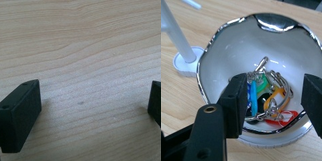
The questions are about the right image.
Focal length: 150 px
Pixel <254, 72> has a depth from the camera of 20.0 cm.
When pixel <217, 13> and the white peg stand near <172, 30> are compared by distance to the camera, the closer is the white peg stand near <172, 30>.
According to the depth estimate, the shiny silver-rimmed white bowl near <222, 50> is 17.8 cm from the camera.
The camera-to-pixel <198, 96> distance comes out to 24.2 cm.
